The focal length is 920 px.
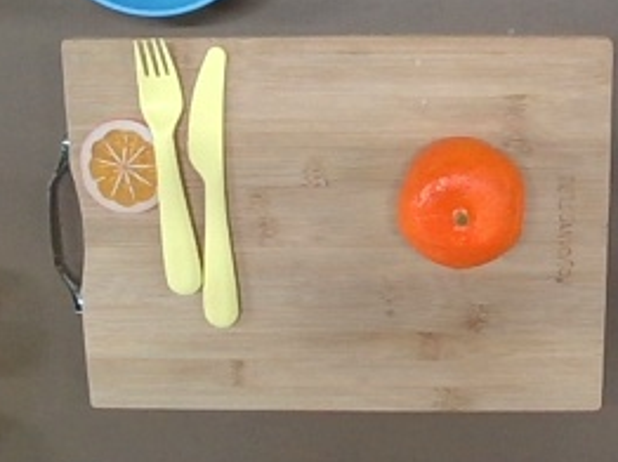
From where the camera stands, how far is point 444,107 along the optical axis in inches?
21.23

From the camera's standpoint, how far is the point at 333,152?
0.557 meters

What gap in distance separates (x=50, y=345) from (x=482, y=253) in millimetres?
297

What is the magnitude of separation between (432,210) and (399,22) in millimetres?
123

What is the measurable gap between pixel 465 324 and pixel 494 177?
0.399ft

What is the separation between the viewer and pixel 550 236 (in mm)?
550

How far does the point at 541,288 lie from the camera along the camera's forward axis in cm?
56.0

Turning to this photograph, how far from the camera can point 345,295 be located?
58.1 cm

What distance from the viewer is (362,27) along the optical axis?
0.546 meters

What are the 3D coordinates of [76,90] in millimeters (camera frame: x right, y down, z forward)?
(-139, -86, 571)

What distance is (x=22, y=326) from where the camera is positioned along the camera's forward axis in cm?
63.1

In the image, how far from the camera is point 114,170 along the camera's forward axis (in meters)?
0.578

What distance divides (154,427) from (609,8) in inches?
15.72

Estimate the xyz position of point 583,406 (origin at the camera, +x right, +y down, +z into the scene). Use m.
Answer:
(0.176, 0.112, 0.577)

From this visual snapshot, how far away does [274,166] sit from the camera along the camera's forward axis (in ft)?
1.854

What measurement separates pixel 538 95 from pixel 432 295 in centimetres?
14.1

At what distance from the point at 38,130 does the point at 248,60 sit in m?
0.143

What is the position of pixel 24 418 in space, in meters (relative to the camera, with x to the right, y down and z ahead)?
(-0.184, 0.122, 0.649)

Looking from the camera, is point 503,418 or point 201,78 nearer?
point 201,78
